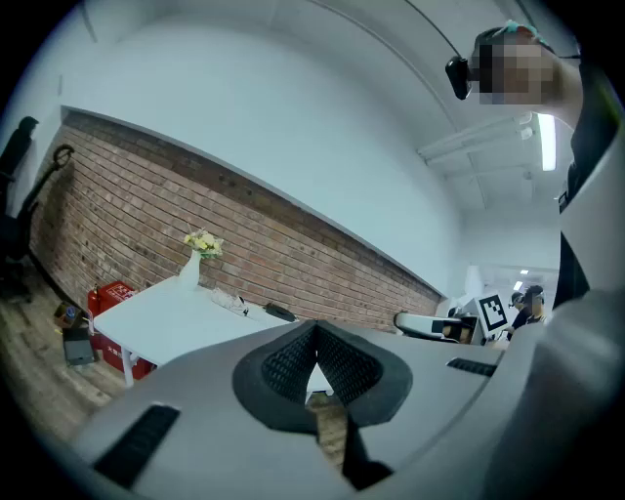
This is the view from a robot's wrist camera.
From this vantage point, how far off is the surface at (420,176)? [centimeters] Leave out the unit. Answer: 131
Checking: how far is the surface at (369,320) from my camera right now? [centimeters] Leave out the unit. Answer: 126
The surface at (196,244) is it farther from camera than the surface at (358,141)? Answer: nope
